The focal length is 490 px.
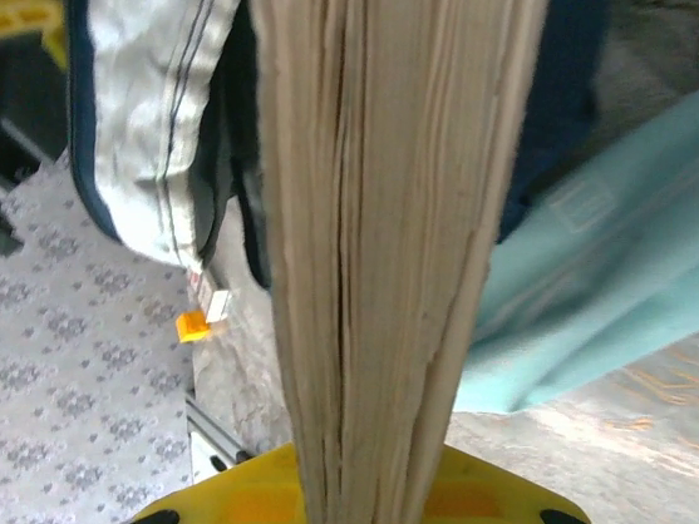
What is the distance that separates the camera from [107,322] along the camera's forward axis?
72.6 cm

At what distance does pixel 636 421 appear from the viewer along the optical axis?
0.774 feet

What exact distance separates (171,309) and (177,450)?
0.243 meters

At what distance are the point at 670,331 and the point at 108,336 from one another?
2.389ft

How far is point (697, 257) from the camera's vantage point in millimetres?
179

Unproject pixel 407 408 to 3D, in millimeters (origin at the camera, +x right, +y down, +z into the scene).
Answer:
(7, 17, 56)

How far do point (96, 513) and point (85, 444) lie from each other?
116 millimetres

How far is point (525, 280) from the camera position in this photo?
23.5cm

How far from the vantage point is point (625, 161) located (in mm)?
202

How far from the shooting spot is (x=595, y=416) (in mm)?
253

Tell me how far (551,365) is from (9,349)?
2.301 feet

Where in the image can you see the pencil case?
[615,283]

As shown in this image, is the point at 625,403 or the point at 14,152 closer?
the point at 14,152

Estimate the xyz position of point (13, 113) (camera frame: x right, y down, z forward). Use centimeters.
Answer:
(-12.1, -5.4, 17.7)

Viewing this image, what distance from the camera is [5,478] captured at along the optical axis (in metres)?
0.665

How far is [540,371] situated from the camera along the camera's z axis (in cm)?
22.8

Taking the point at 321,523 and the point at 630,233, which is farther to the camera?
the point at 630,233

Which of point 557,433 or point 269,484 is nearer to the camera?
point 269,484
